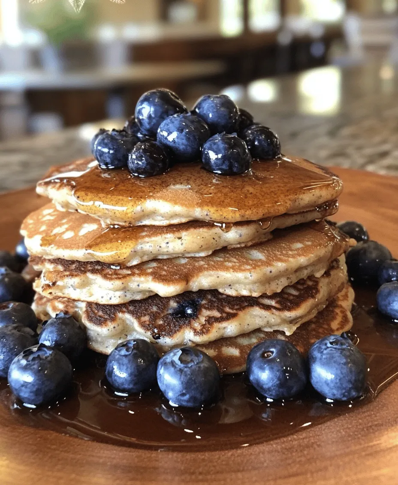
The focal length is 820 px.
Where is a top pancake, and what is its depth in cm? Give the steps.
Location: (190, 193)
Endpoints: (39, 193), (340, 190)
Size in the image = √((340 − 39)² + (193 − 190)²) = 301 px
Real size ≈ 8.8 cm
Depth = focal length × real size ÷ size in the image = 820 × 8.8 ÷ 301 = 24.0 cm
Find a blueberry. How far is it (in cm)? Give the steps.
Location: (337, 368)
Endpoints: (323, 338), (352, 399)
Size in the image = √((352 − 323)² + (399 − 338)²) = 68 px
Real size ≈ 1.8 cm
Depth = focal length × real size ÷ size in the image = 820 × 1.8 ÷ 68 = 21.7 cm
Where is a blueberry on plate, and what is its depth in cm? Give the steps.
Location: (40, 375)
Endpoints: (10, 388), (69, 361)
Size in the image = √((69 − 10)² + (388 − 361)²) = 65 px
Real size ≈ 1.7 cm
Depth = focal length × real size ÷ size in the image = 820 × 1.7 ÷ 65 = 21.4 cm
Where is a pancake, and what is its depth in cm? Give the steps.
Location: (199, 272)
Endpoints: (37, 289), (347, 248)
Size in the image = √((347 − 37)² + (289 − 248)²) = 313 px
Real size ≈ 9.2 cm
Depth = focal length × real size ÷ size in the image = 820 × 9.2 ÷ 313 = 24.1 cm
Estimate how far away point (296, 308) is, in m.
0.241
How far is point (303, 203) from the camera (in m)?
0.241
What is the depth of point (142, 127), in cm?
25.6
